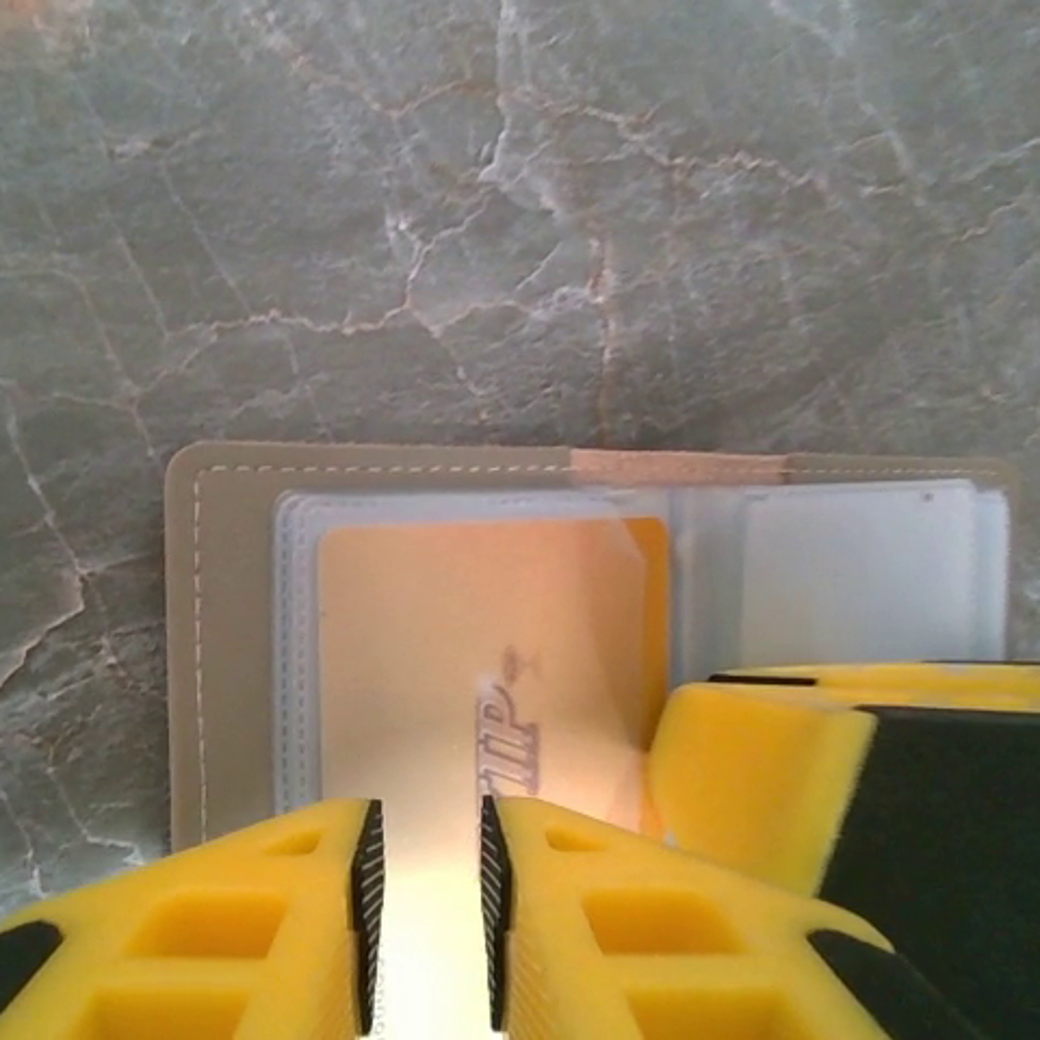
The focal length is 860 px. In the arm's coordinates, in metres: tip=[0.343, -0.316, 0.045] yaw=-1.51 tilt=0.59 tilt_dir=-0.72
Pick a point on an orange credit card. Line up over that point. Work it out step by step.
Orange credit card: at (453, 629)
Where the gripper would land: (365, 779)
Gap right in the picture ≈ 0.013 m
Gap up in the picture ≈ 0.019 m
Picture right, in the arm's axes = (cos(yaw), sin(yaw)) = (cos(-1.51), sin(-1.51)) = (0.061, -0.998)
Picture up, in the arm's axes = (-sin(yaw), cos(yaw)) = (0.998, 0.061)
Move = gap right × picture right + gap up × picture up = 0.013 × (0.061, -0.998) + 0.019 × (0.998, 0.061) = (0.020, -0.012) m
New position = tip + move = (0.343, -0.316) + (0.020, -0.012) = (0.363, -0.328) m
Distance to move = √(0.020² + (-0.012)²) = 0.023 m
Lined up to begin with (within 0.02 m)? 0.023 ≥ 0.02, so no
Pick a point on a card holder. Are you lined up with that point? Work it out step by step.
Card holder: at (224, 651)
Where the gripper would land: (365, 779)
Gap right in the picture ≈ -0.017 m
Gap up in the picture ≈ 0.018 m
Picture right, in the arm's axes = (cos(yaw), sin(yaw)) = (cos(-1.51), sin(-1.51)) = (0.061, -0.998)
Picture up, in the arm's axes = (-sin(yaw), cos(yaw)) = (0.998, 0.061)
Move = gap right × picture right + gap up × picture up = -0.017 × (0.061, -0.998) + 0.018 × (0.998, 0.061) = (0.017, 0.018) m
New position = tip + move = (0.343, -0.316) + (0.017, 0.018) = (0.360, -0.298) m
Distance to move = √(0.017² + 0.018²) = 0.025 m
Lined up (within 0.02 m)? 0.025 ≥ 0.02, so no
